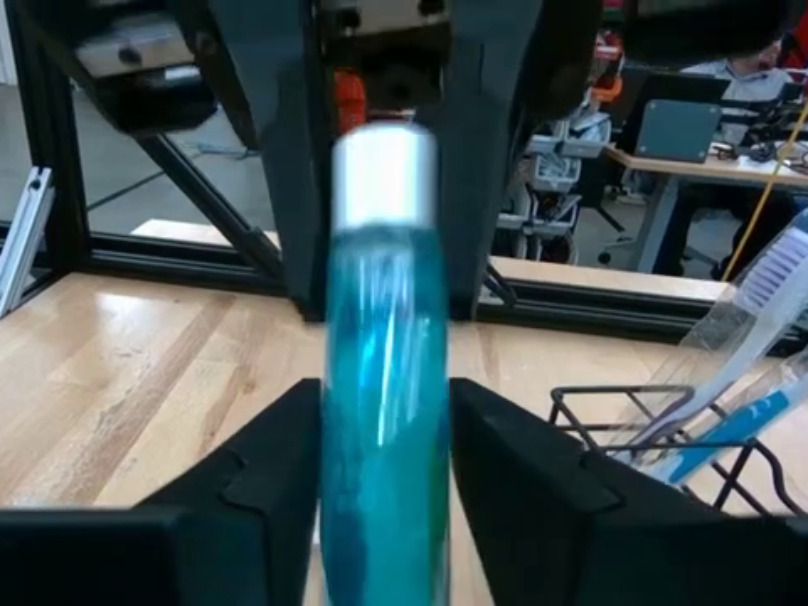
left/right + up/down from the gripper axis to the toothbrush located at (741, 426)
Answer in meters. Move 0.153 m to the right and 0.065 m down.
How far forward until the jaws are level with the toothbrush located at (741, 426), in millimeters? 87 mm.
